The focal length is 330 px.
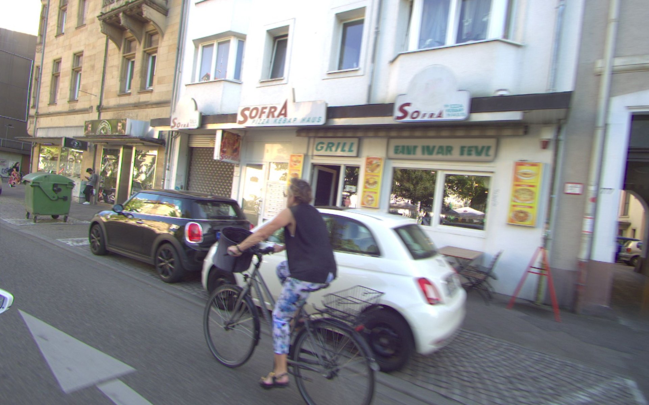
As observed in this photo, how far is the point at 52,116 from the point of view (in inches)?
764

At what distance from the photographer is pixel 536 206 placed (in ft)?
20.8

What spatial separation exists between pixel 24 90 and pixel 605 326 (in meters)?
49.1

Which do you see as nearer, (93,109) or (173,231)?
(173,231)

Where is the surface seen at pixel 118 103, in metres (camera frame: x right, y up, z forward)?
(-9.63, 4.82, 15.46)

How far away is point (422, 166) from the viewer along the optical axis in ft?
25.3

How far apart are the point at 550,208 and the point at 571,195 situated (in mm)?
392

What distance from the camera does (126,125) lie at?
12812 mm

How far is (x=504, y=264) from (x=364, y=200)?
10.9 feet

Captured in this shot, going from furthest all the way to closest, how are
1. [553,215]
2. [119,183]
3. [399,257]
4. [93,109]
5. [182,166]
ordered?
[93,109]
[119,183]
[182,166]
[553,215]
[399,257]

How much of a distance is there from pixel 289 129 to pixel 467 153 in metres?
4.97

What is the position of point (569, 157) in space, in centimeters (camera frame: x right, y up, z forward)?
(451, 96, 617)

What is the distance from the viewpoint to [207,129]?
1039 centimetres

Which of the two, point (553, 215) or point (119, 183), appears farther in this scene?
point (119, 183)

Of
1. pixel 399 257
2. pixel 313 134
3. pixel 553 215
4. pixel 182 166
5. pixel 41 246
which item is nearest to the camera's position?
pixel 399 257

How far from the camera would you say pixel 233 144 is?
10527 millimetres

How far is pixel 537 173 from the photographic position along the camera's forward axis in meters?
6.36

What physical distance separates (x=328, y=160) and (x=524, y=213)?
484 cm

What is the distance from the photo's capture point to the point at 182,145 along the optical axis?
12.8m

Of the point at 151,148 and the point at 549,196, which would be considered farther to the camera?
the point at 151,148

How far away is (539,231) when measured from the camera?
251 inches

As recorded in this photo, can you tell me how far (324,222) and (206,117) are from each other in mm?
9124

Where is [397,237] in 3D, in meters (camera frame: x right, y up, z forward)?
(0.73, -0.25, 3.43)
